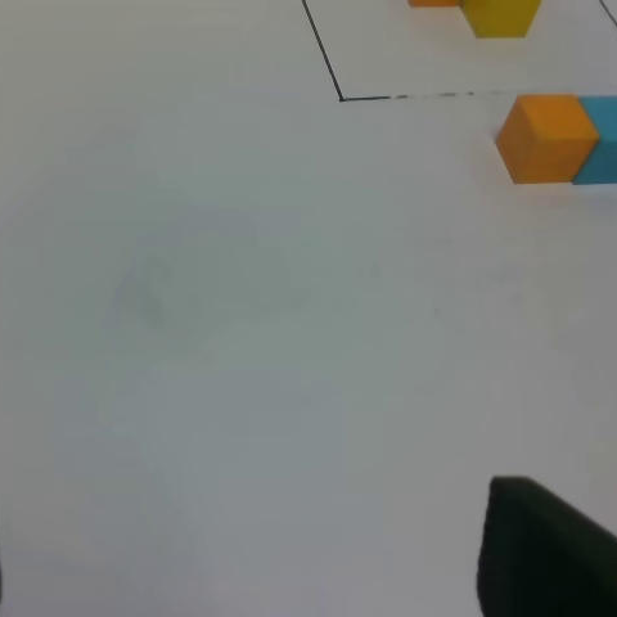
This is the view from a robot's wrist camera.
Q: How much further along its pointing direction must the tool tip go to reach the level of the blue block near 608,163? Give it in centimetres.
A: approx. 37.9cm
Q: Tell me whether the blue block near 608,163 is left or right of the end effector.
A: right
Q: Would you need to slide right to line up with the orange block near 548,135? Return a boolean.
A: true
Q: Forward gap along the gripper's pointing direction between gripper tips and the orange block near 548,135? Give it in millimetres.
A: approx. 367mm
